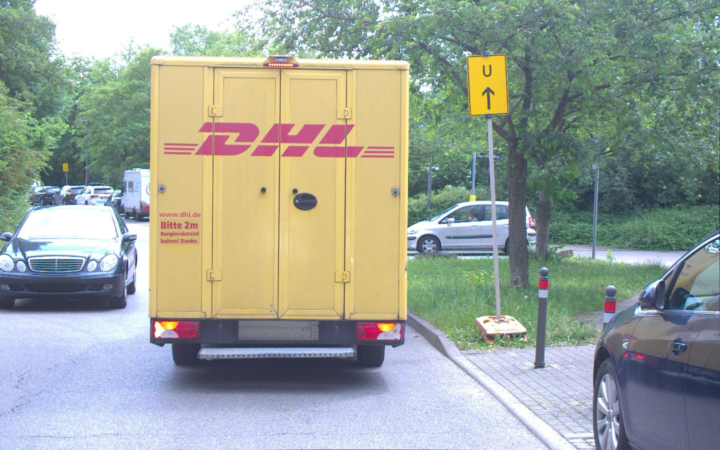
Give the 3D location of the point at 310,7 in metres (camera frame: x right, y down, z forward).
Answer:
(-0.67, -3.01, 18.26)

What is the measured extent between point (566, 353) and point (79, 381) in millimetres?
4688

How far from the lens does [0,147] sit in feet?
98.9

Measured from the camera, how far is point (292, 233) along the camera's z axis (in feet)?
33.2

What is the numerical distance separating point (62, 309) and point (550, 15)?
302 inches

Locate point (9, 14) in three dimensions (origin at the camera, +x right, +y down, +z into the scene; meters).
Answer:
(-9.95, -5.87, 36.75)

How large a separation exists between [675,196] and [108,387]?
32817mm

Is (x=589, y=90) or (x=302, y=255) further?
(x=589, y=90)

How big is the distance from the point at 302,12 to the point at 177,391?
9.33 meters

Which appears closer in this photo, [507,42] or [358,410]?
[358,410]

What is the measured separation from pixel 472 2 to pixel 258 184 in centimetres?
661

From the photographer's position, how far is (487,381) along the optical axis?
11.0 m

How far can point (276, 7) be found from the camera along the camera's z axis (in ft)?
59.6

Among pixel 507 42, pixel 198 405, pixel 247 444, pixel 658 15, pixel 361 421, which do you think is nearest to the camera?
pixel 247 444

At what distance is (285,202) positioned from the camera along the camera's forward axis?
10.1 metres

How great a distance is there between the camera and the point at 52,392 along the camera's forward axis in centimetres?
1024

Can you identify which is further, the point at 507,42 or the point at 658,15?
the point at 658,15

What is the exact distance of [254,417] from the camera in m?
9.10

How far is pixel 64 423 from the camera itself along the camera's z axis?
8.84 metres

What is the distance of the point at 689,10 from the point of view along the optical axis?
1735 centimetres

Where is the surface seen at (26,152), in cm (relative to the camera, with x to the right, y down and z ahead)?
(-899, -184, 3482)

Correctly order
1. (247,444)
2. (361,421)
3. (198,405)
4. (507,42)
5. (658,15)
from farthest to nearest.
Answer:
(658,15) > (507,42) > (198,405) > (361,421) > (247,444)

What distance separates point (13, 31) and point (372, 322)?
99.2 ft
